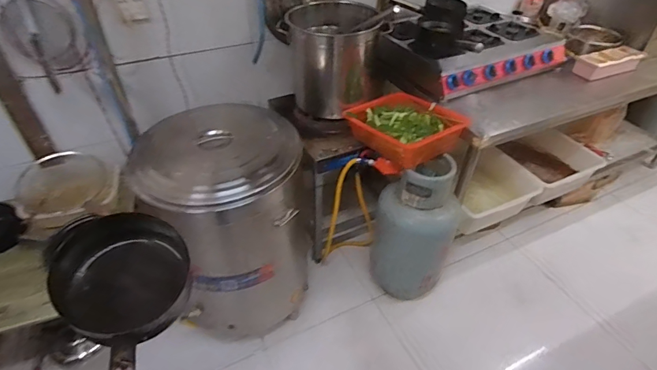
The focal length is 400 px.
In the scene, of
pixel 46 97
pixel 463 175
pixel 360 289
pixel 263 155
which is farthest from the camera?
pixel 360 289

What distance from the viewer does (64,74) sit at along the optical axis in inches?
49.66

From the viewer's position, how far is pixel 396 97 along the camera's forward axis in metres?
1.57

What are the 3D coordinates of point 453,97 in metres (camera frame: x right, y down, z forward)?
(0.469, -0.326, 1.491)

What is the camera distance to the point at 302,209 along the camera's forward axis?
1312 mm

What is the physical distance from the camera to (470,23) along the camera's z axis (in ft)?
5.90

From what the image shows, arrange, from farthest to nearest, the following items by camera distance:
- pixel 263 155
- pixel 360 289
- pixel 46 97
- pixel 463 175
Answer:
1. pixel 360 289
2. pixel 463 175
3. pixel 46 97
4. pixel 263 155

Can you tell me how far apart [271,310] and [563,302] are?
4.180 ft

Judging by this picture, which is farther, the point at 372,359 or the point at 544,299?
the point at 544,299

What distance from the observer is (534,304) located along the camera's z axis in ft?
5.75

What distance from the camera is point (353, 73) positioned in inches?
57.98

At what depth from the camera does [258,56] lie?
1.56 metres

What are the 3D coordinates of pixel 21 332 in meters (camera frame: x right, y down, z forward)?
(-1.100, 0.528, 1.421)

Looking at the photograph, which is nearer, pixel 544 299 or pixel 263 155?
pixel 263 155

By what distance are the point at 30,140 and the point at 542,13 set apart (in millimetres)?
2323

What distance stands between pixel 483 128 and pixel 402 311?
0.82 metres

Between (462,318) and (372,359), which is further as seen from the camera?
(462,318)

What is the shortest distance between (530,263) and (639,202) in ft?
3.29

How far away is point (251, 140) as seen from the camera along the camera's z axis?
1221 millimetres

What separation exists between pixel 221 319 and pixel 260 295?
0.16 m

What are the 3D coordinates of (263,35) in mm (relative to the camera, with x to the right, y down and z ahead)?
(-247, -567, 1510)

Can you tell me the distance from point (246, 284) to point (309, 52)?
845 mm

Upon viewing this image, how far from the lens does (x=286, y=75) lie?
5.408 feet
